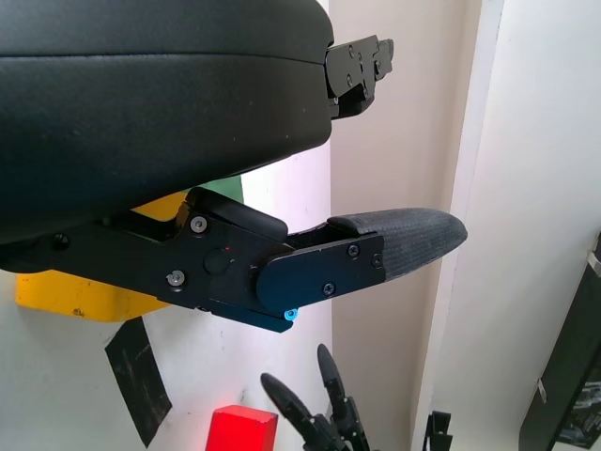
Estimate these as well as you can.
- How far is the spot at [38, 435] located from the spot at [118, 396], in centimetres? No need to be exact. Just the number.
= 5
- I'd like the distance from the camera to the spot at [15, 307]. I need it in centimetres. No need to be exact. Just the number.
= 13
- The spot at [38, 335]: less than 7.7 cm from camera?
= No
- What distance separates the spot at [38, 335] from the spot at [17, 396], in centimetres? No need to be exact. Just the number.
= 2
